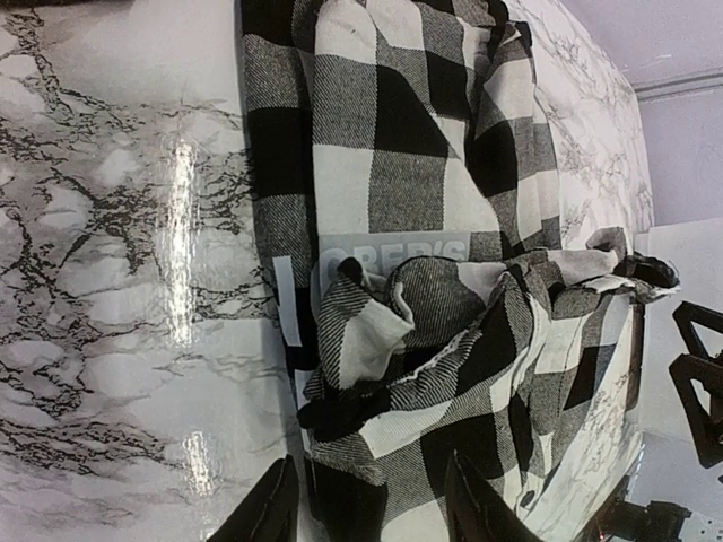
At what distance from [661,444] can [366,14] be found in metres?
0.868

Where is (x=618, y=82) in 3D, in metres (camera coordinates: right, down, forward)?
(0.406, -0.318, 0.471)

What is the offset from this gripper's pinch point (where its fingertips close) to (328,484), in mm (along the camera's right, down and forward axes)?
(-17, 26, 38)

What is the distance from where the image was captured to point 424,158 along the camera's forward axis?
15.7 centimetres

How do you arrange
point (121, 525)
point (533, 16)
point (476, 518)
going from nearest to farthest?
1. point (476, 518)
2. point (121, 525)
3. point (533, 16)

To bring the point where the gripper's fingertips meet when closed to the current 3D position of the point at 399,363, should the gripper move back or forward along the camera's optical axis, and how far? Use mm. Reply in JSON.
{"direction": "forward", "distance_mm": 44}

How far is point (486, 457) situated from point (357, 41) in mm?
199

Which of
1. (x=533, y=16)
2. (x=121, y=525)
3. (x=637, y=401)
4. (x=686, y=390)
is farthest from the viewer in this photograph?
(x=637, y=401)

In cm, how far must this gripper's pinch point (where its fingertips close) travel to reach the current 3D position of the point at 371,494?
4.5

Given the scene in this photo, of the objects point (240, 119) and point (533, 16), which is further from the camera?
point (533, 16)

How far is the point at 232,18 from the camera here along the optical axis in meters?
0.133

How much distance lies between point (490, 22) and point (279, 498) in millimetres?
295

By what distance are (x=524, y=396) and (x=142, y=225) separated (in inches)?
7.78

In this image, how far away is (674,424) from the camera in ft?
1.253

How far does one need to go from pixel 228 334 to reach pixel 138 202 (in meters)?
0.060

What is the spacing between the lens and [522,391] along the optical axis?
18.4cm

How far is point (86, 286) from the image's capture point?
107mm

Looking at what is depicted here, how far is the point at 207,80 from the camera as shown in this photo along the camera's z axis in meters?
0.130

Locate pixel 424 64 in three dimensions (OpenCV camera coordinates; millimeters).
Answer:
(31, -119, 189)

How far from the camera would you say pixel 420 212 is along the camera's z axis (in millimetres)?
163

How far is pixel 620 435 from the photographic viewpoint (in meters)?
0.454

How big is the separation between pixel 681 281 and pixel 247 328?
1.707ft

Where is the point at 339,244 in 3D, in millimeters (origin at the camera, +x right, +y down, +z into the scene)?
(-11, -13, 141)

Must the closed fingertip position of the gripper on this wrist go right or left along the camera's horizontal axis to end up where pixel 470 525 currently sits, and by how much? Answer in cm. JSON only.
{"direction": "right", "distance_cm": 2.1}

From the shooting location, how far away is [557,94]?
0.311 metres

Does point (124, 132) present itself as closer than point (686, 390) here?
Yes

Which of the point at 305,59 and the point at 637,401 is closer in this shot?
the point at 305,59
